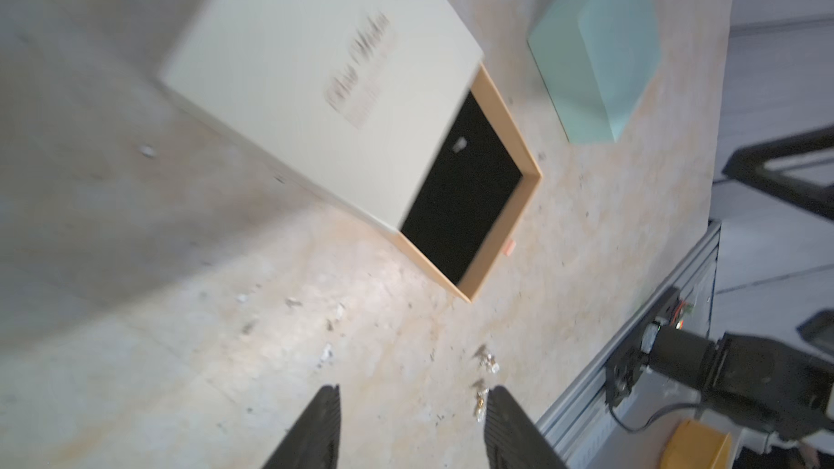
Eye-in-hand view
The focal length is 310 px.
Q1. which way in the cam pic up or down so the jaws face the mint-green box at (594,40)
A: down B: up
A1. B

Q2. How far forward is the mint-green box, measured from the fingertips along where the gripper points?
A: 3.5 in B: 6.2 in C: 1.9 in
A2. B

Q3. How far sideways must you move the gripper to be aligned with the mint-green box?
A: right: 4.7 in B: left: 4.7 in
A3. A

